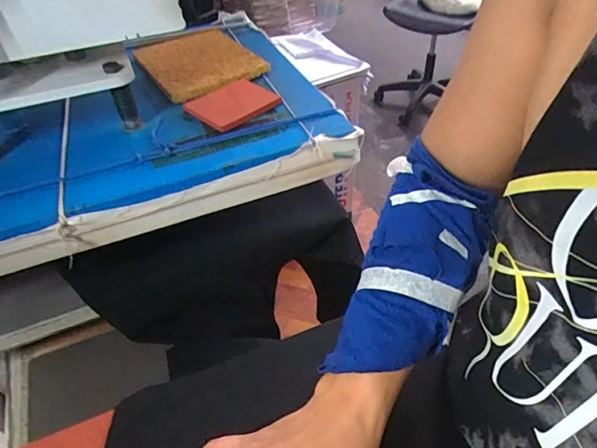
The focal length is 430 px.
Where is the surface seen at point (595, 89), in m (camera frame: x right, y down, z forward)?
(0.122, -0.055, 0.176)

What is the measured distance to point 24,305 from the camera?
0.496m

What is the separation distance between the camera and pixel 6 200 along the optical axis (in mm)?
429

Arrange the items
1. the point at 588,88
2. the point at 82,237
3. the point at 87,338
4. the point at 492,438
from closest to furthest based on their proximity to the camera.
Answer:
the point at 588,88, the point at 492,438, the point at 82,237, the point at 87,338

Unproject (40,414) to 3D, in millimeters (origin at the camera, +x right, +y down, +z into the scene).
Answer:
(-292, 218, 493)

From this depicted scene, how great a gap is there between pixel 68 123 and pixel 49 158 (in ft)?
0.136

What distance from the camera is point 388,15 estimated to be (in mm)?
2304

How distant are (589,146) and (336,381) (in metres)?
0.215

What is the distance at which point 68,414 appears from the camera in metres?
0.488

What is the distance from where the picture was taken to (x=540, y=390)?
0.243 m

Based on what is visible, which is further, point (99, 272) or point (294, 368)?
point (99, 272)

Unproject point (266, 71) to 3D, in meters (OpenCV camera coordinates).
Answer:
(-0.041, -0.202, 0.595)

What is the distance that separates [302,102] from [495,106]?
31.5cm

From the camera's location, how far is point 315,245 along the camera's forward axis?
0.588 metres

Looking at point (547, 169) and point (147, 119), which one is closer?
point (547, 169)

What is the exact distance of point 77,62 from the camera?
18.25 inches

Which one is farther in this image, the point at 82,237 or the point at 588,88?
the point at 82,237

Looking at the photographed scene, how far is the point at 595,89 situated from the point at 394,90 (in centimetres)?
272.4

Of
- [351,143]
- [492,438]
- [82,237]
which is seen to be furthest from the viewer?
[351,143]

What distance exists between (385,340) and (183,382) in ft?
0.708

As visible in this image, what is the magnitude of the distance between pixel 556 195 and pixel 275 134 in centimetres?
33.5

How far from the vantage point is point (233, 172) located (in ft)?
1.499

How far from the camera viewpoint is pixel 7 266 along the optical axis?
1.394ft
